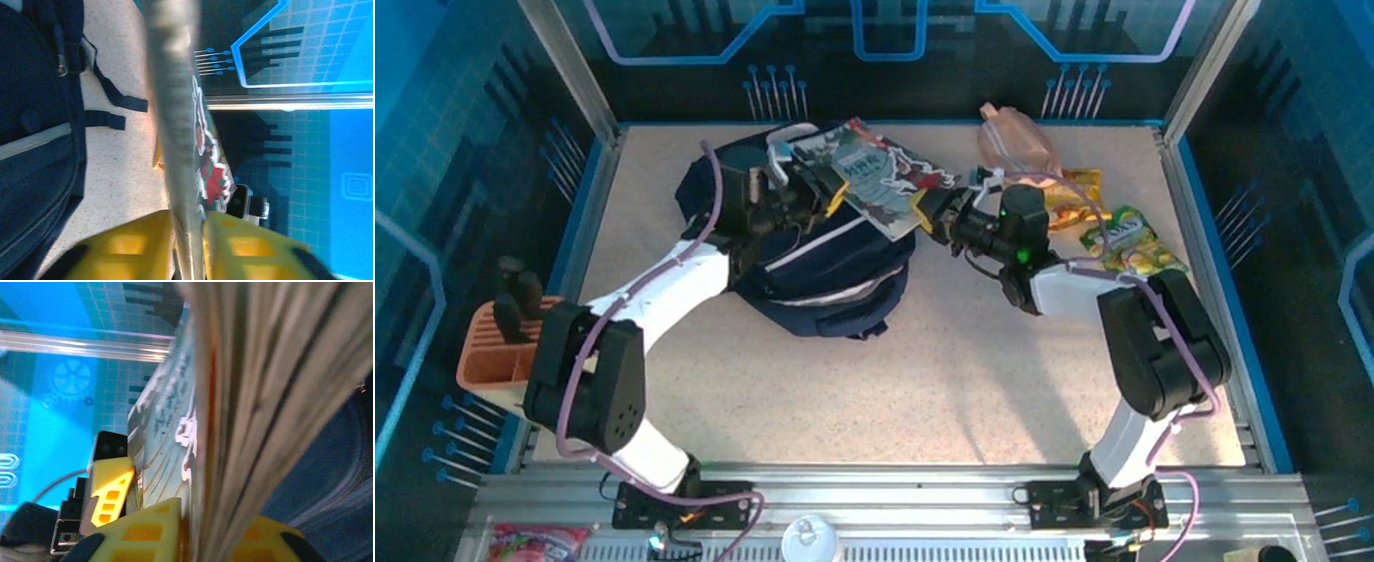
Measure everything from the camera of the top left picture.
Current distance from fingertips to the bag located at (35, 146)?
Approx. 5.7 inches

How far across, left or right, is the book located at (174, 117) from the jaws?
Left 0.2 inches

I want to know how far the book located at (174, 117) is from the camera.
Approx. 3.2 inches

